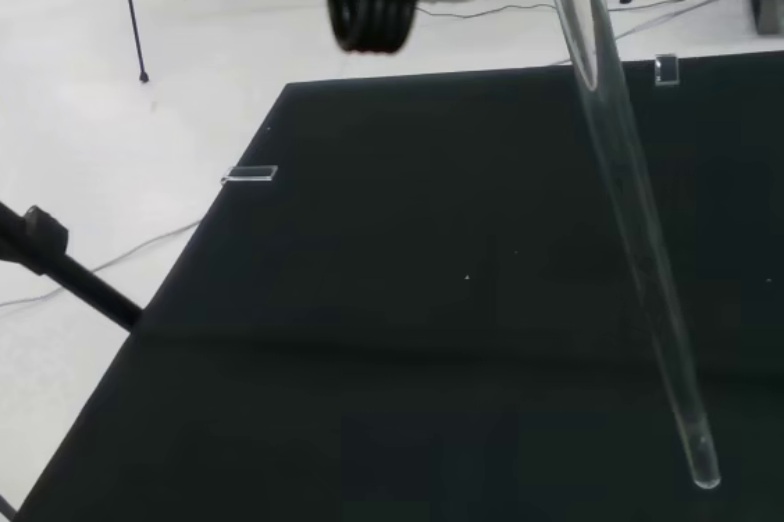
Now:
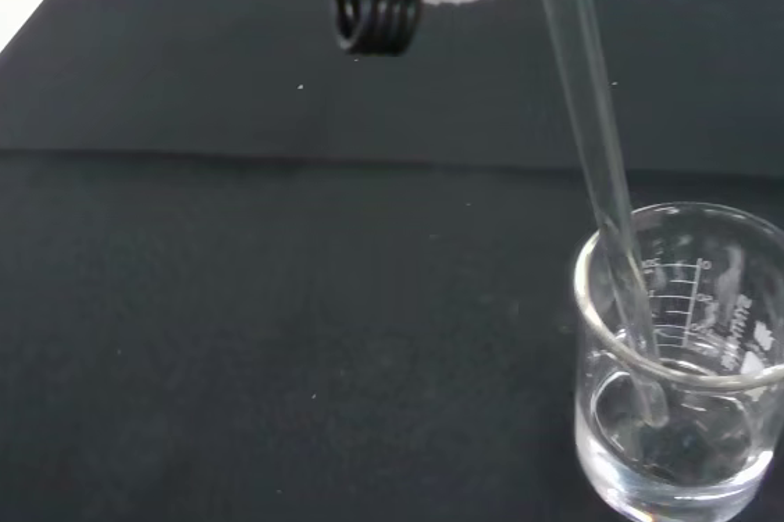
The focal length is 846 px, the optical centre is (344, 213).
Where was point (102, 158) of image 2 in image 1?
[291, 347]
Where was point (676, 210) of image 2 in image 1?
out of view
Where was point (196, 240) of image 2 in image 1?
[388, 433]
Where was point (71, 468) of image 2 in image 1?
out of view
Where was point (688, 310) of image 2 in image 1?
out of view
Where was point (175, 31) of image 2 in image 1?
[343, 222]
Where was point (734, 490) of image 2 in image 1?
out of view
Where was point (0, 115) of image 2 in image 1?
[195, 303]
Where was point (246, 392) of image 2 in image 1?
out of view
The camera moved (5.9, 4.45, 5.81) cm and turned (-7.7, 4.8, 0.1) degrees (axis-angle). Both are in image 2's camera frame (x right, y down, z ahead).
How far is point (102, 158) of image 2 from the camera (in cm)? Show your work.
Match in image 1: (291, 347)
Lens distortion: small
Corrected for the turn = (291, 347) rotated by (7.7, -4.8, -0.1) degrees = (220, 233)
Shift in x = 220 − 102 = 118 px
Pixels from centre = 220 − 344 = -124 px
Depth = (focal length × move right − pixels from centre × move ahead) ÷ shift = (846 × 5.9 − (-124) × 5.81) ÷ 118 = (4991.4 − (-720.44)) ÷ 118 = 5711.84 ÷ 118 = 48.4 cm
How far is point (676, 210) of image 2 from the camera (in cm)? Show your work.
Match in image 1: out of view, so can't triangulate
Depth ≈ 27.1 cm
